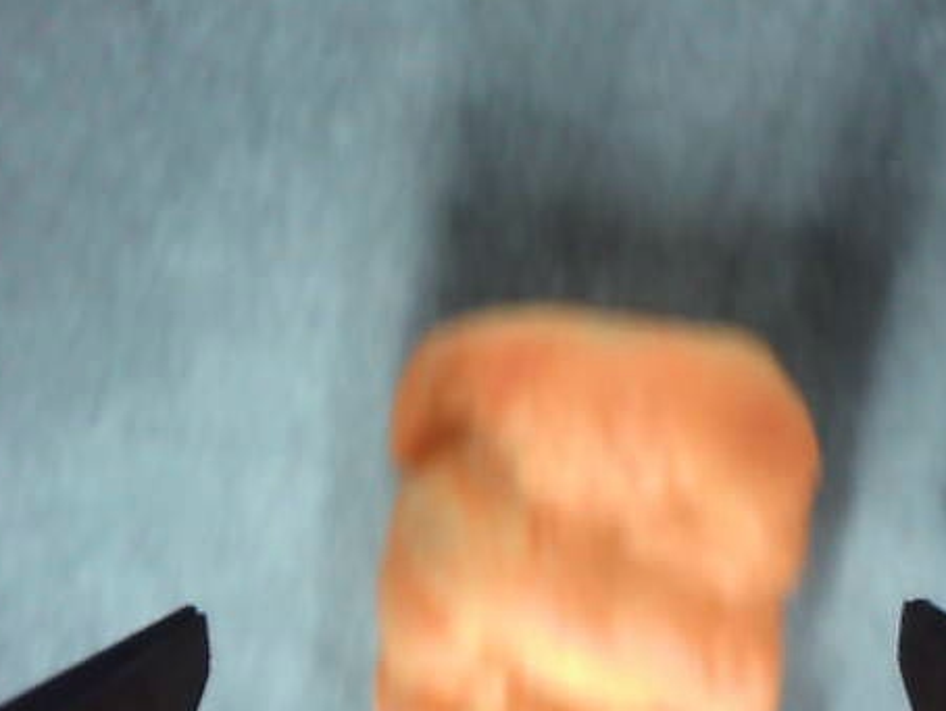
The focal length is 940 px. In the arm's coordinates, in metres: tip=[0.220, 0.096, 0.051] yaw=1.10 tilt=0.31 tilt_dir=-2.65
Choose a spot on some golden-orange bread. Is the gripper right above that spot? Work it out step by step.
Golden-orange bread: at (663, 430)
Going straight down, the gripper lands at: (559, 633)
Error right in the picture ≈ 0.012 m
Error up in the picture ≈ 0.029 m
Picture right, in the arm's axes = (cos(yaw), sin(yaw)) = (cos(1.10), sin(1.10)) = (0.454, 0.891)
Picture up, in the arm's axes = (-sin(yaw), cos(yaw)) = (-0.891, 0.454)
Move = error right · picture right + error up · picture up = 0.012 · (0.454, 0.891) + 0.029 · (-0.891, 0.454) = (-0.020, 0.024) m
Goal = tip + move = (0.220, 0.096) + (-0.020, 0.024) = (0.200, 0.120) m
Distance to move = √((-0.020)² + 0.024²) = 0.031 m
Lined up (within 0.02 m)? 0.031 ≥ 0.02, so no
